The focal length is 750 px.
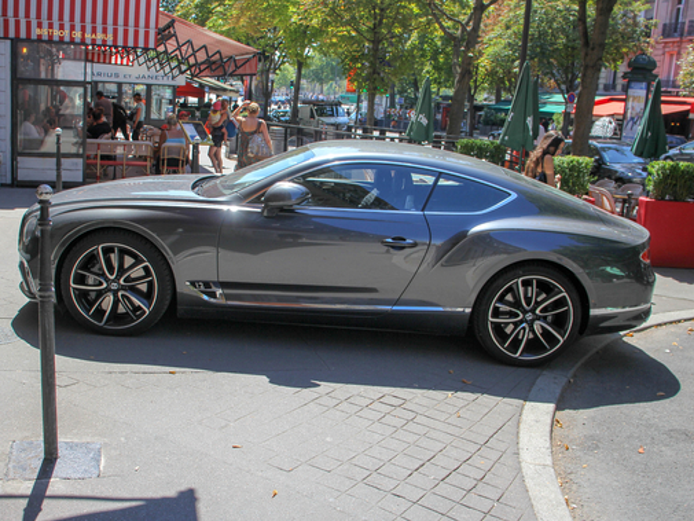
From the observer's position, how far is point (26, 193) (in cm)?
1198

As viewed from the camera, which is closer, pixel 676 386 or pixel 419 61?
pixel 676 386

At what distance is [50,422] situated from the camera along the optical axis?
360 centimetres

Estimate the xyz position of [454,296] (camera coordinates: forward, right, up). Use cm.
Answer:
(548, 77, -26)

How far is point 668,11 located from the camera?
49.8m

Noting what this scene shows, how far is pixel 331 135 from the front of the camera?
721 inches

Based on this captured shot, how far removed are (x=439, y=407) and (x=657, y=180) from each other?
6308 millimetres

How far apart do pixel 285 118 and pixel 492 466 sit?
1665 inches

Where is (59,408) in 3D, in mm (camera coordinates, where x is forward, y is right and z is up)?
(4264, -1642, -848)

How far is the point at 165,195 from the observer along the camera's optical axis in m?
5.55

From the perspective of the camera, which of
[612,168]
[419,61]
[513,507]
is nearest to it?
[513,507]

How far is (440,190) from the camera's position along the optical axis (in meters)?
5.57

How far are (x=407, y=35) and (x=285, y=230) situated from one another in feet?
84.7

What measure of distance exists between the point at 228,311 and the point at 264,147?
7.22 m

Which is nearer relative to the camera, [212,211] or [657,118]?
[212,211]

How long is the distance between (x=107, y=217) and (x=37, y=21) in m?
8.27

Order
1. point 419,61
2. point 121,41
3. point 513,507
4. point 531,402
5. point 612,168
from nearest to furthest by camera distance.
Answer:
1. point 513,507
2. point 531,402
3. point 121,41
4. point 612,168
5. point 419,61

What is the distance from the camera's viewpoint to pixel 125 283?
17.6 feet

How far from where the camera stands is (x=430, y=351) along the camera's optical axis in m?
5.84

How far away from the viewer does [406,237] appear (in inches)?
213

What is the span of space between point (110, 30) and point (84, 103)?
1279mm

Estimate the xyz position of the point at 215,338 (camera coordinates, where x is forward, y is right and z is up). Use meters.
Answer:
(5.62, -0.99, -0.59)

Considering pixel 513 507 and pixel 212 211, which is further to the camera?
pixel 212 211
